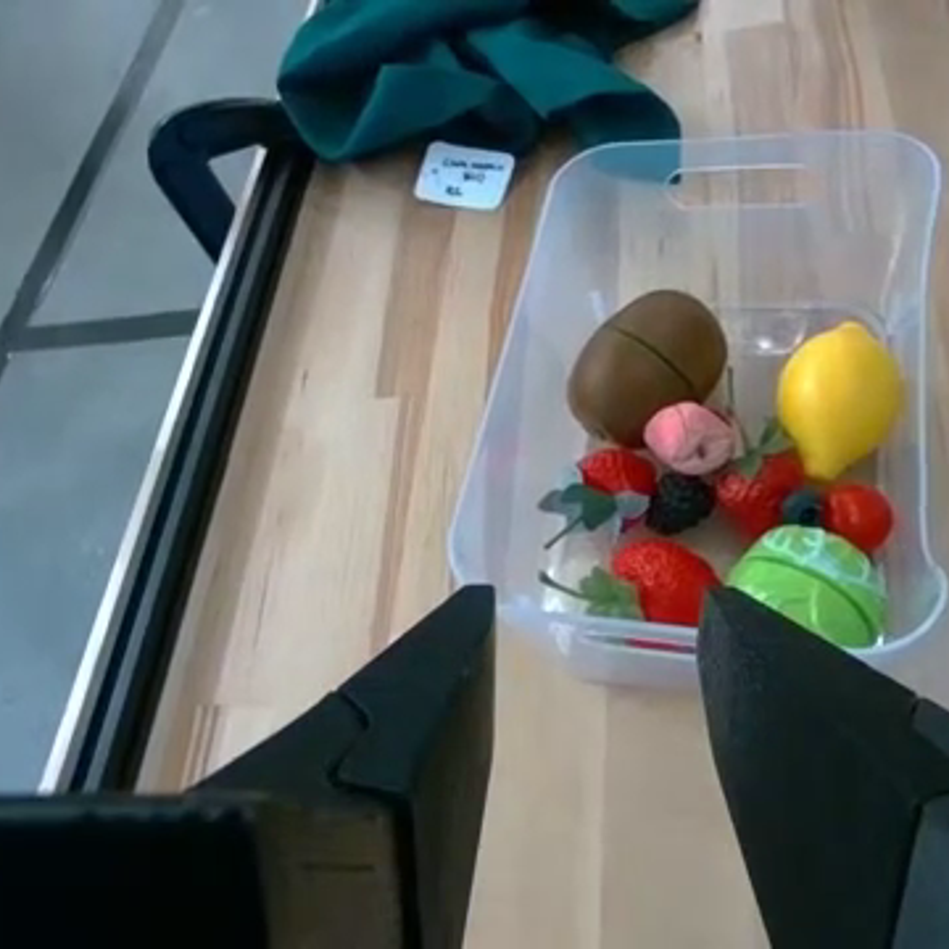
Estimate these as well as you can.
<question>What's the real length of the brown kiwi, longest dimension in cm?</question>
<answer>In real life, the brown kiwi is about 6.5 centimeters long.</answer>
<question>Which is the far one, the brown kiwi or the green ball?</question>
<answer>Between the green ball and the brown kiwi, the one that lies farther from the camera is the brown kiwi.</answer>
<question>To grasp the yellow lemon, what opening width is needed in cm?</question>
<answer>The estimated width of the yellow lemon is 4.4 centimeters.</answer>
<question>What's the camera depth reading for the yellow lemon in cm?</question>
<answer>Judging by eye, the yellow lemon is 29.0 centimeters from the camera.</answer>
